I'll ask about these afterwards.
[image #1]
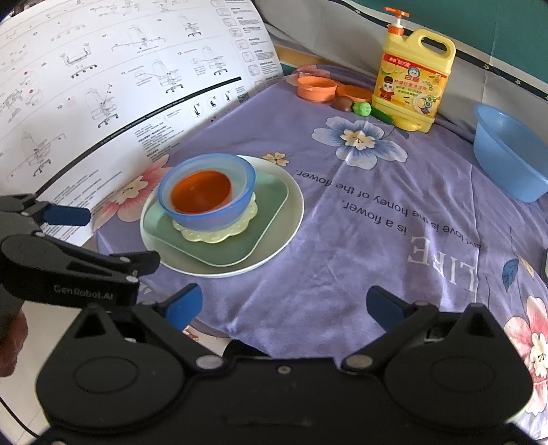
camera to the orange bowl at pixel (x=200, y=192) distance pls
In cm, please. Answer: Approximately 26.1 cm
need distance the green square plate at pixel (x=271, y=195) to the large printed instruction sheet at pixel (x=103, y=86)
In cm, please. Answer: Approximately 37.8 cm
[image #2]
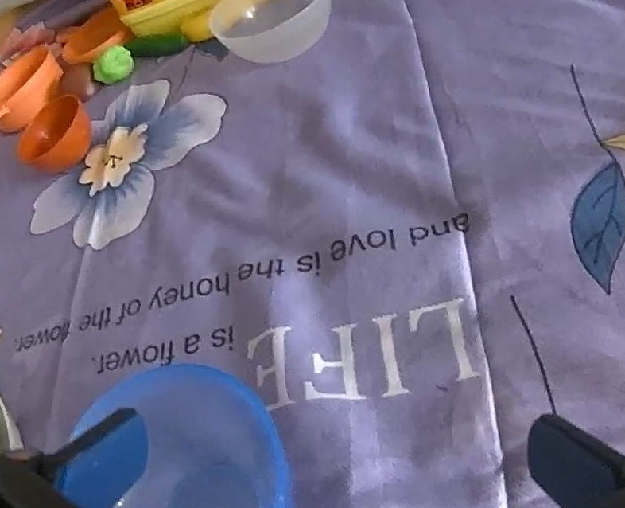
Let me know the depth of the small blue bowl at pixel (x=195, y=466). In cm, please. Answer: Approximately 25.1 cm
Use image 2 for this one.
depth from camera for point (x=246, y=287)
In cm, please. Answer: Approximately 29.9 cm
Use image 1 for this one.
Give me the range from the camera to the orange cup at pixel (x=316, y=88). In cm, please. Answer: Approximately 49.3 cm
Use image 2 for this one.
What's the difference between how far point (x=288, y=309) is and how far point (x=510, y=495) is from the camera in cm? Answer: Approximately 8.2 cm
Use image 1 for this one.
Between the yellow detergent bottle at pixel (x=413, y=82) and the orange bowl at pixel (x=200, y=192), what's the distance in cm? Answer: Approximately 46.5 cm
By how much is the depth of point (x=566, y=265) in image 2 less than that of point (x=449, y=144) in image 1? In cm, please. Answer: 21.6 cm
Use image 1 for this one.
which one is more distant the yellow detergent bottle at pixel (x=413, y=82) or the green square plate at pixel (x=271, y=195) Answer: The yellow detergent bottle
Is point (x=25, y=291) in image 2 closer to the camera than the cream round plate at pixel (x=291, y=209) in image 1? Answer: No
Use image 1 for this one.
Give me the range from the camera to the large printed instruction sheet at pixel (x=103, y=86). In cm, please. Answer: Approximately 31.9 cm
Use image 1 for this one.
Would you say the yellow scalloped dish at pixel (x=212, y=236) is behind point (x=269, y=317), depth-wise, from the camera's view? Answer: Yes
